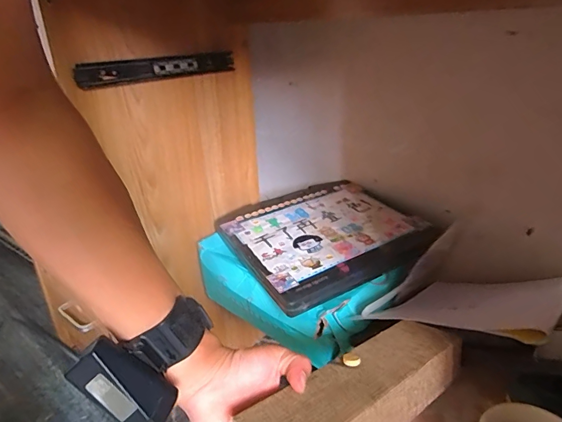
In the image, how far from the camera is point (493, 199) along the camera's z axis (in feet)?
2.195

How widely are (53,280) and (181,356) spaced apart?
63.8cm

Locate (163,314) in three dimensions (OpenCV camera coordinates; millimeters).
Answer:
(-84, 74, 289)

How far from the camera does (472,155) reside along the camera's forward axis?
684 mm

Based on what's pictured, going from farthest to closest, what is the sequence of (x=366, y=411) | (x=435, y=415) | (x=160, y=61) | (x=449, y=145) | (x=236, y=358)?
(x=449, y=145)
(x=160, y=61)
(x=435, y=415)
(x=236, y=358)
(x=366, y=411)

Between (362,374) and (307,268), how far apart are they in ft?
0.711

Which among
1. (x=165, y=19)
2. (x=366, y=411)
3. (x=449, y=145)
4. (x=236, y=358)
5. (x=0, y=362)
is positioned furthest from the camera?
(x=0, y=362)

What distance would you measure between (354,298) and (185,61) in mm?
411

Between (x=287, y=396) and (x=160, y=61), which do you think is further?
(x=160, y=61)

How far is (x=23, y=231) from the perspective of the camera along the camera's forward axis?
246 millimetres

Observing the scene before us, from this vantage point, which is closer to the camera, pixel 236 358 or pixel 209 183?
pixel 236 358

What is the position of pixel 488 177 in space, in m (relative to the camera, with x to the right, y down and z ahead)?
(0.351, -0.056, 0.672)

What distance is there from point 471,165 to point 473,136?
0.050 metres

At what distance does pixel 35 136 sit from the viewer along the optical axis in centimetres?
23.2

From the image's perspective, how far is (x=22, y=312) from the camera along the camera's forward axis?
3.351 feet

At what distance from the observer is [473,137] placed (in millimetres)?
677

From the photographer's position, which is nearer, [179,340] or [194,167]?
[179,340]

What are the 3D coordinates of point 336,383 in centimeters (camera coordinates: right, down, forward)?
(4.6, 14.2, 32.9)

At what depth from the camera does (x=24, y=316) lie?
1.012 meters

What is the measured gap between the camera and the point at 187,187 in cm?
64.2

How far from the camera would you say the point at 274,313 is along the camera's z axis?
548mm

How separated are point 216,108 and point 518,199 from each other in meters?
0.511

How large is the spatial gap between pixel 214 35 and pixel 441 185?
467mm
